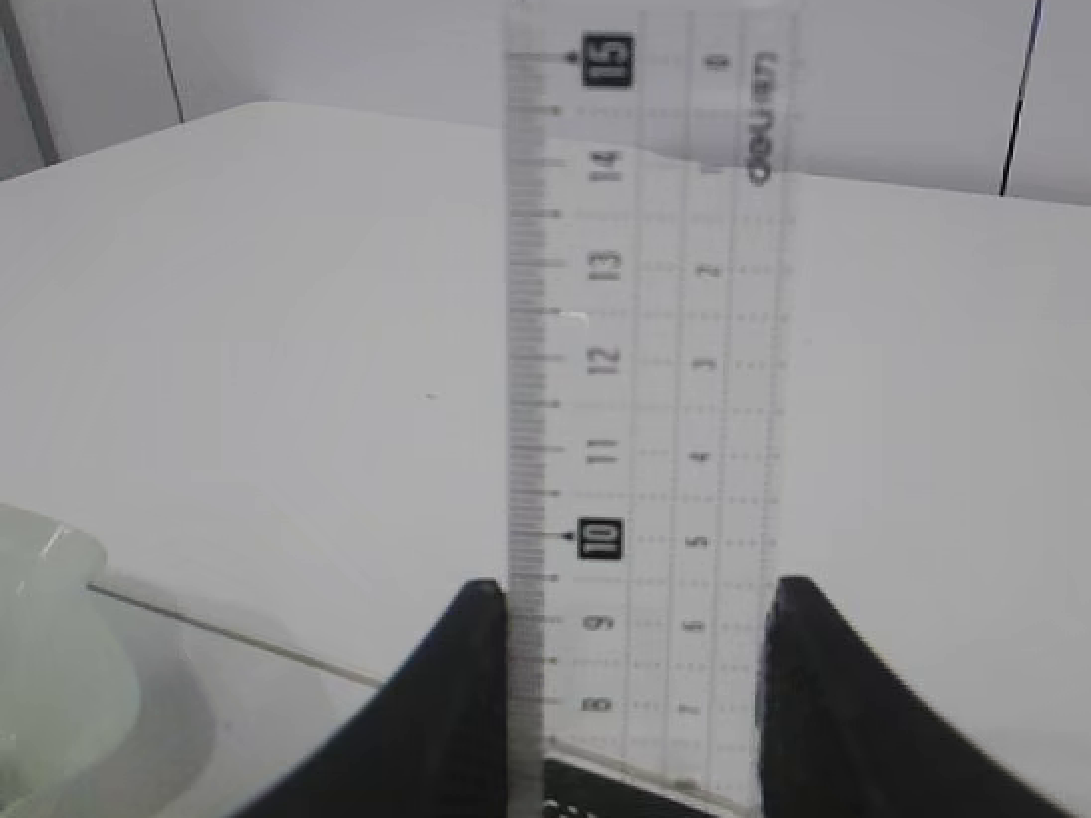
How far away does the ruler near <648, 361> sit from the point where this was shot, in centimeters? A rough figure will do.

11

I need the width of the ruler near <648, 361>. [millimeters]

31

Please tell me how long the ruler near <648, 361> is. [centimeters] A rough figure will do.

9

